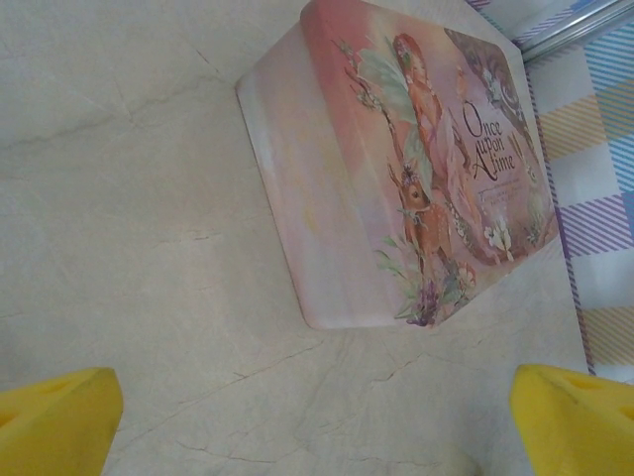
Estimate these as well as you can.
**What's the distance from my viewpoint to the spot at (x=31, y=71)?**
That's 177 mm.

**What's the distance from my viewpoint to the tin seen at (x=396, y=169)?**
That's 199 mm.

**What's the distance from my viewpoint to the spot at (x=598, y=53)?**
That's 645 mm.

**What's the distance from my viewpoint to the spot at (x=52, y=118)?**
That's 179 mm.

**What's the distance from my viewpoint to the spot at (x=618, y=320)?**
That's 602 mm.

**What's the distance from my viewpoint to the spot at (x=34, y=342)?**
That's 158 mm.

